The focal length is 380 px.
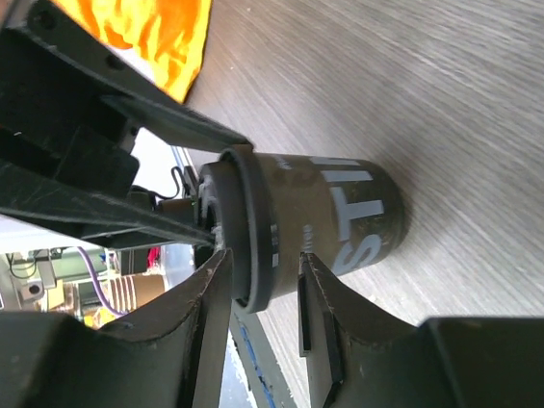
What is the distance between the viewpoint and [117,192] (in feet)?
0.774

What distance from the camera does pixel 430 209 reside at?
0.201 metres

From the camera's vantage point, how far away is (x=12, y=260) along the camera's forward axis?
88.0 centimetres

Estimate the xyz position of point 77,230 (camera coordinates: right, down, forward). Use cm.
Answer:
(-10.9, 1.5, 20.9)

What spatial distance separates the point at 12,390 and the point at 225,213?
0.137 metres

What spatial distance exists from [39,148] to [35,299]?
0.946m

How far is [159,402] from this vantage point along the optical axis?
60mm

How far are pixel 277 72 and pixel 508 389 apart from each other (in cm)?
34.1

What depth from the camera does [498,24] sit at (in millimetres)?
161

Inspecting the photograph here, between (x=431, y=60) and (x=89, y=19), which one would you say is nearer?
(x=431, y=60)

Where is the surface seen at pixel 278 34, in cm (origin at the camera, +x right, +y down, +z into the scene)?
(0.6, -15.0, 33.5)

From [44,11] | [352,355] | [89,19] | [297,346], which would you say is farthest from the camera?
[89,19]

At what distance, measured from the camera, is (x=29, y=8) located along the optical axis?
0.542 feet

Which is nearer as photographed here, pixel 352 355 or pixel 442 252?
pixel 352 355

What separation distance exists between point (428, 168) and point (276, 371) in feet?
0.988

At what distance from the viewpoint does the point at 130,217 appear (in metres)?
0.186

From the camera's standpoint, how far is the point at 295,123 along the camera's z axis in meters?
0.323

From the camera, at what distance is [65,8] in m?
0.486

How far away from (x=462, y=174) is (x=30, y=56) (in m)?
0.214

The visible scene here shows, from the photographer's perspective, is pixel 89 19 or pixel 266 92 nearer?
pixel 266 92

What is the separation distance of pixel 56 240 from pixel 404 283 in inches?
18.57

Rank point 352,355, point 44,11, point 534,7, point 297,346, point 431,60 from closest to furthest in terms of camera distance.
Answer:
point 352,355 → point 534,7 → point 44,11 → point 431,60 → point 297,346

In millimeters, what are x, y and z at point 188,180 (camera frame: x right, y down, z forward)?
(-146, -41, 659)
